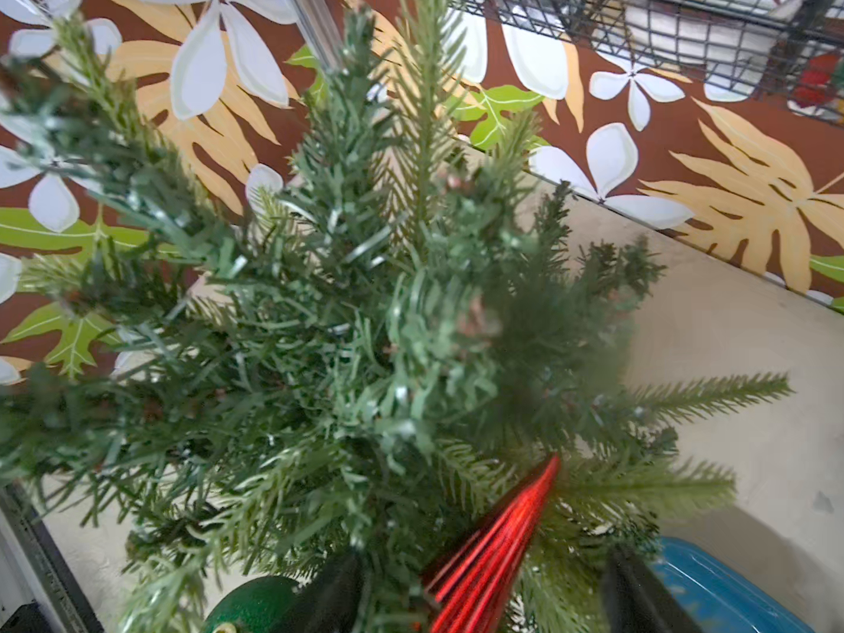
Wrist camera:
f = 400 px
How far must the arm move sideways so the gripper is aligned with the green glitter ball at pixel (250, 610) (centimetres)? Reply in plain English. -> The TCP must translate sideways to align with the green glitter ball at pixel (250, 610), by 11.2 cm to the left.
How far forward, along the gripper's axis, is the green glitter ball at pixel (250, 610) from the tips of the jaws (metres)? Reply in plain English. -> Counting only the direction the gripper points, the green glitter ball at pixel (250, 610) is ahead of the jaw tips by 0.053 m.
